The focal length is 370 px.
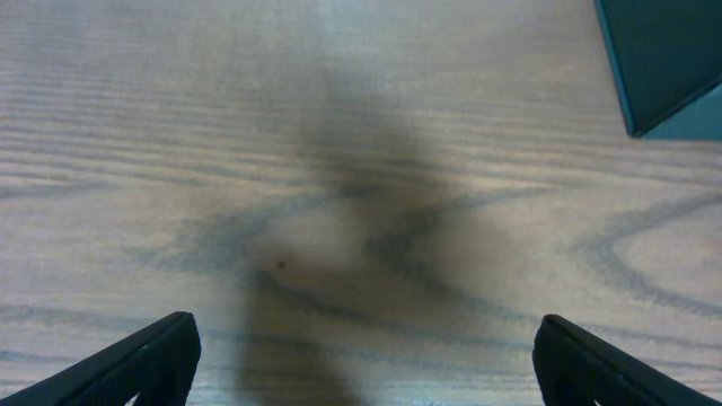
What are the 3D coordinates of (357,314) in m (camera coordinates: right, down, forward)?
(-0.003, 0.054, 0.180)

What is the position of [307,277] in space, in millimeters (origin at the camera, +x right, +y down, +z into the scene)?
(-28, 38, 185)

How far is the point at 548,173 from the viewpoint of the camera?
0.687 feet

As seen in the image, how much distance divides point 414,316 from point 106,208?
0.170 meters

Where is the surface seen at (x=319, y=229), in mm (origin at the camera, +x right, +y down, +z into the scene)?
(-23, 14, 193)

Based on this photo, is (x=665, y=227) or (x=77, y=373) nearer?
(x=77, y=373)

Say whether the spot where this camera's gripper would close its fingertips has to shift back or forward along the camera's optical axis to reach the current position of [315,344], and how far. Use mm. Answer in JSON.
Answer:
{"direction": "forward", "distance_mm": 80}

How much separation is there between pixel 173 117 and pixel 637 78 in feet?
0.894

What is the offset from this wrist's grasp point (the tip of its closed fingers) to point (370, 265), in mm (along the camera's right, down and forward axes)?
(4, -2, 93)

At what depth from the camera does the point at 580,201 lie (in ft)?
0.671

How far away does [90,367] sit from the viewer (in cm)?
6.5

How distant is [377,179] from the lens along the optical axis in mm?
204

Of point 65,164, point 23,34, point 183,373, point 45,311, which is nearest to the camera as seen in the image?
point 183,373

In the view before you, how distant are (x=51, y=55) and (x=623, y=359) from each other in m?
0.308

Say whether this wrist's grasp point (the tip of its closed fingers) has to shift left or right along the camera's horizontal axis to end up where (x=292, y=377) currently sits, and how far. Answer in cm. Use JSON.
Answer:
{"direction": "left", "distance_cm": 3.2}

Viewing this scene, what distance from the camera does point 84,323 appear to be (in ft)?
0.569

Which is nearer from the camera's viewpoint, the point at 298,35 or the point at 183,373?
the point at 183,373

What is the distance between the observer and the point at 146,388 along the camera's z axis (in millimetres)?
79

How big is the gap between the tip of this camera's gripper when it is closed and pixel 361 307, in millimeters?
88

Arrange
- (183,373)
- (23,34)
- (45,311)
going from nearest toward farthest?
1. (183,373)
2. (45,311)
3. (23,34)

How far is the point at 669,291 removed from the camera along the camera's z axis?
0.623 feet

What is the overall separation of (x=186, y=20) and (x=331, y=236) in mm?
171

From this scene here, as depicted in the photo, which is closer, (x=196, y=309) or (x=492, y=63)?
(x=196, y=309)

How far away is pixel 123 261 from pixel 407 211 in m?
0.148

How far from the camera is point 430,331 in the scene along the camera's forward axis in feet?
0.588

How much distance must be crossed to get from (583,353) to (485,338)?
113 mm

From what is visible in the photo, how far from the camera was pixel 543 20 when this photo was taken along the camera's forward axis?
0.809 feet
